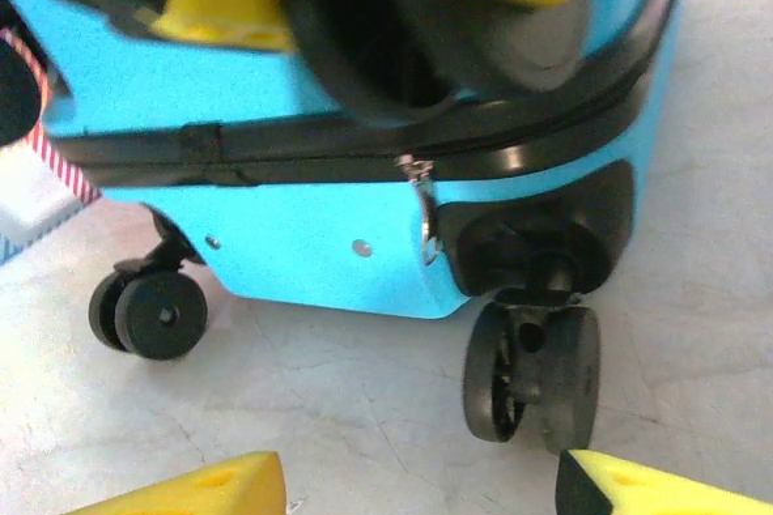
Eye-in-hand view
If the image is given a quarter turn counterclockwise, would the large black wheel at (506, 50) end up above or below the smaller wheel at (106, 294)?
above
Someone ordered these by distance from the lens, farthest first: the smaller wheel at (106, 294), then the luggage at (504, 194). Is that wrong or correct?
correct
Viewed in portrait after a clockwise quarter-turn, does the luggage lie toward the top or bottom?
bottom
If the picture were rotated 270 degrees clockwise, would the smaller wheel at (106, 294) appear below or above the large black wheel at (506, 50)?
below
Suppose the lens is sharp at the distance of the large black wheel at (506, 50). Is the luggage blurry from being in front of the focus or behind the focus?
behind the focus
